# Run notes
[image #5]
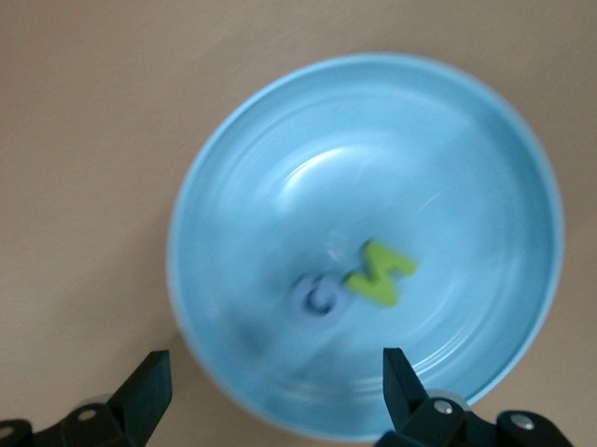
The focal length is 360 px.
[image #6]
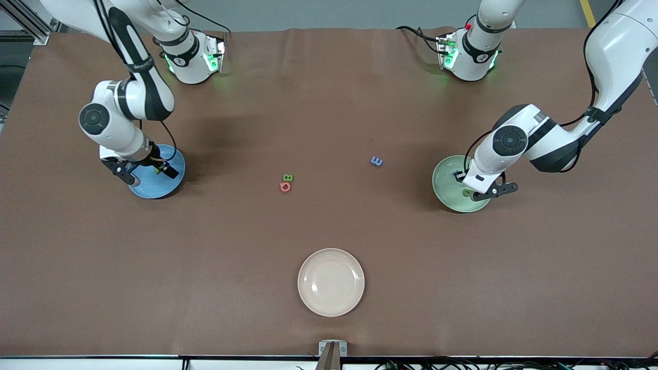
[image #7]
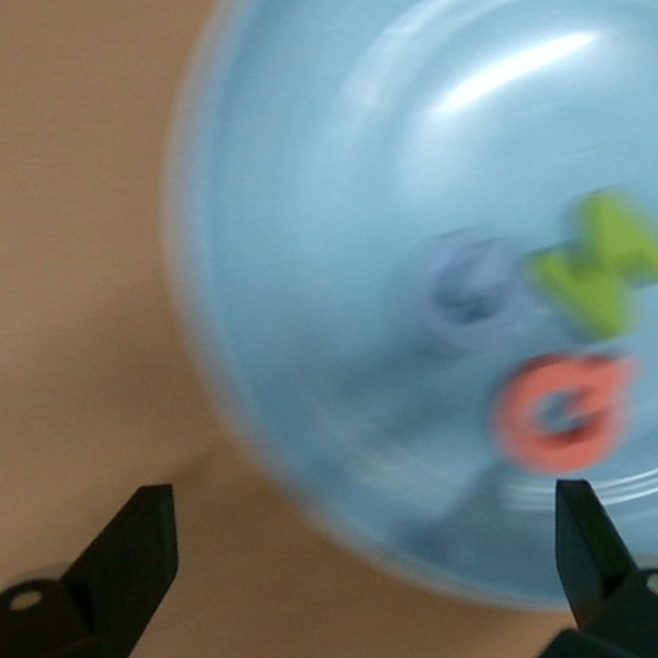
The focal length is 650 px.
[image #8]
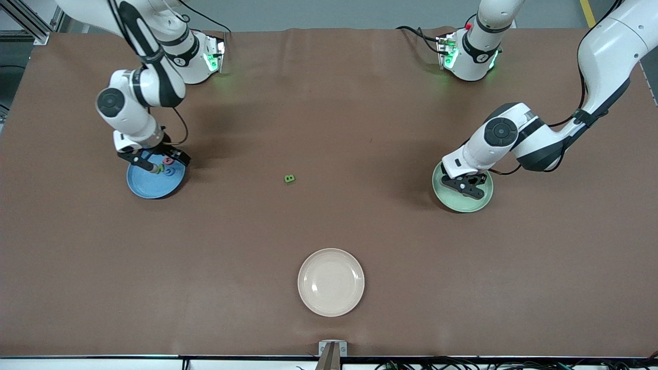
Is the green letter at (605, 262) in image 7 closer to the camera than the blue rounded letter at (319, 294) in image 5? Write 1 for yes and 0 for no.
1
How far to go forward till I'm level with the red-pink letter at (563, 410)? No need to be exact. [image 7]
0.01 m
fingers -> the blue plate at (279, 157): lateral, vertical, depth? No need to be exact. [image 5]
0.00 m to the right / 0.09 m up / 0.03 m forward
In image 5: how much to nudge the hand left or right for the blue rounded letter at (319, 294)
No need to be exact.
0.02 m to the right
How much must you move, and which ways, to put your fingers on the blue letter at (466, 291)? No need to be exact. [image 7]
0.03 m to the right / 0.05 m up / 0.01 m forward
